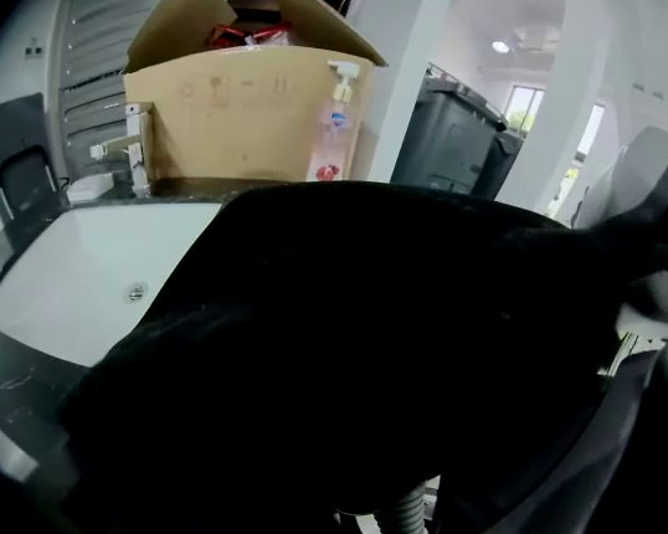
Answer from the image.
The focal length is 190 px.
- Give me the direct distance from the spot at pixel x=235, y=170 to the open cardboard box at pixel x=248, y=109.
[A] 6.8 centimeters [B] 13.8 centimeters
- B
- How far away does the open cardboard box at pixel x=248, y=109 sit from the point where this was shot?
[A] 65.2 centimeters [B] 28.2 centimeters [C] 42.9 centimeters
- B
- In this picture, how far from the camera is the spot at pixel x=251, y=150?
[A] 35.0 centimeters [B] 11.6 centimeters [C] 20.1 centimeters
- A
